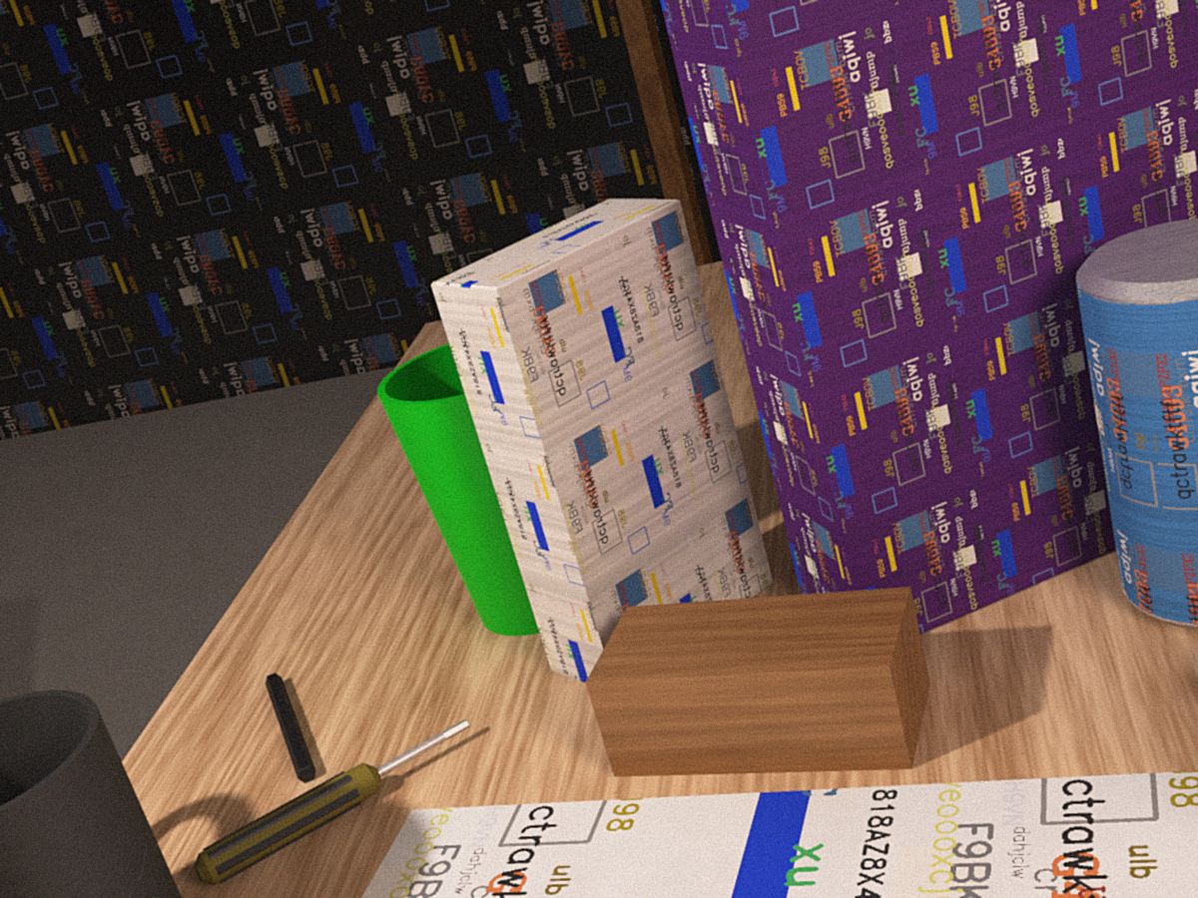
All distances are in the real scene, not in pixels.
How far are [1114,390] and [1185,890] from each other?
15.8 cm

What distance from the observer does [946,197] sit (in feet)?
1.665

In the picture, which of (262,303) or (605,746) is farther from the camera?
(262,303)

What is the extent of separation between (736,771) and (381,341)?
297.9 centimetres

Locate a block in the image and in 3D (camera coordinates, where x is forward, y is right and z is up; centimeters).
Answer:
[763,685], at (48.7, 5.1, -7.4)

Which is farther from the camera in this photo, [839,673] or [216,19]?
[216,19]

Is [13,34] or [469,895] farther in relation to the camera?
[13,34]

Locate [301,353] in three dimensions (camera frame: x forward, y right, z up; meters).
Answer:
(3.468, -0.659, 0.212)

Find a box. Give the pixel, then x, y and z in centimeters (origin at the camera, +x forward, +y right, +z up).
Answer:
(605, 422), at (54.8, 0.2, 0.9)

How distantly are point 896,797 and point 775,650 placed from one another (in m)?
0.059

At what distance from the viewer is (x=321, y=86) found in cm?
320.0

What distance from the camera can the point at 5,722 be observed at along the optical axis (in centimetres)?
48.9

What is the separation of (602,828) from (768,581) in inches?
5.92

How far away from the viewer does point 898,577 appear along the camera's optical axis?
0.543m

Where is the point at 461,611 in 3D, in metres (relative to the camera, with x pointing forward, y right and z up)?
(0.665, -0.058, -0.069)

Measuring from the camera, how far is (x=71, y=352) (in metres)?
3.579

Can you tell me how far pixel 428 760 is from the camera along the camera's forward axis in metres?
0.561

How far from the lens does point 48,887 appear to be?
43.5cm

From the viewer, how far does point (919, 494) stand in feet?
1.760
